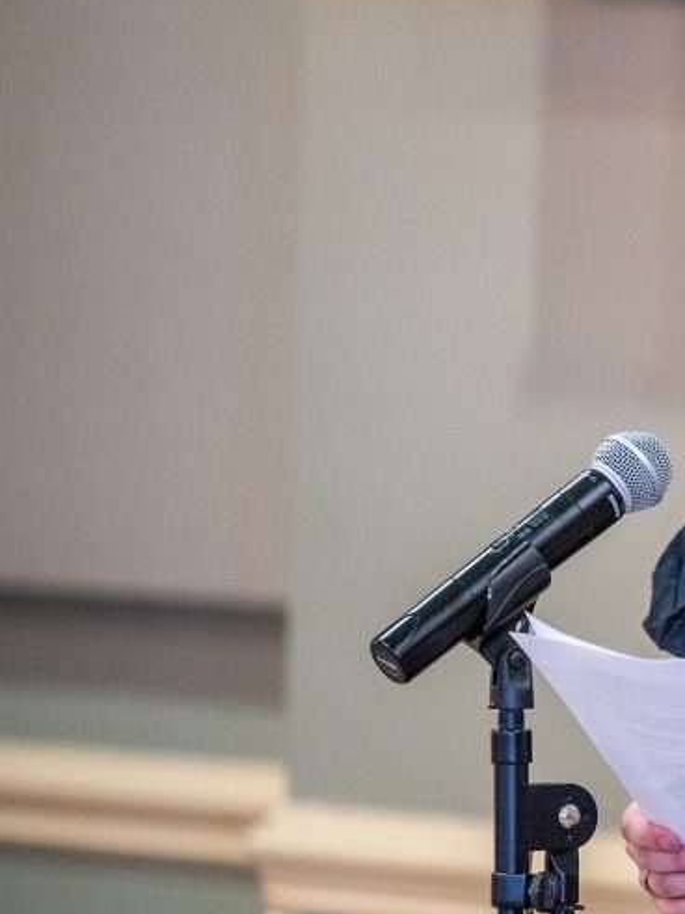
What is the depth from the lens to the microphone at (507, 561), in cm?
459.6
